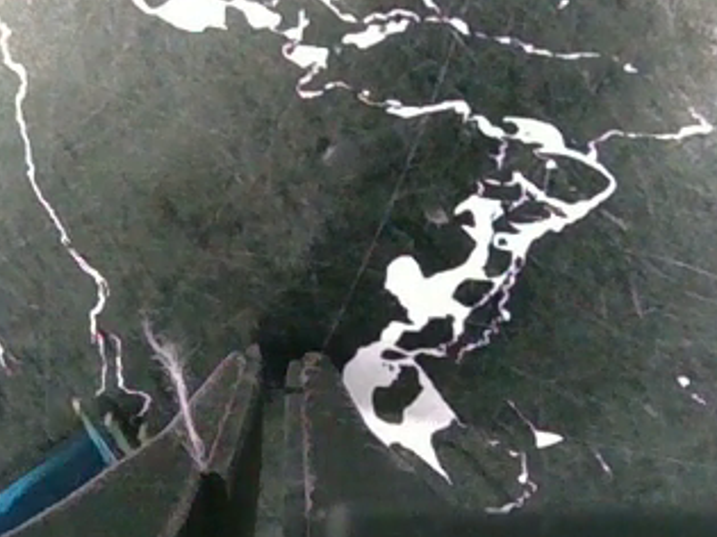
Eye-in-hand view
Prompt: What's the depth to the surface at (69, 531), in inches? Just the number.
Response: 3

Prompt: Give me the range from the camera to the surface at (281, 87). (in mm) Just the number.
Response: 129

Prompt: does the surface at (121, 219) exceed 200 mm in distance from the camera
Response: No

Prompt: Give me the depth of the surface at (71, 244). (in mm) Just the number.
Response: 149

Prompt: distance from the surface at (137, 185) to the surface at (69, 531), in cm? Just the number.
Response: 7

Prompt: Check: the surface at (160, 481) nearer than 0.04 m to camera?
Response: No

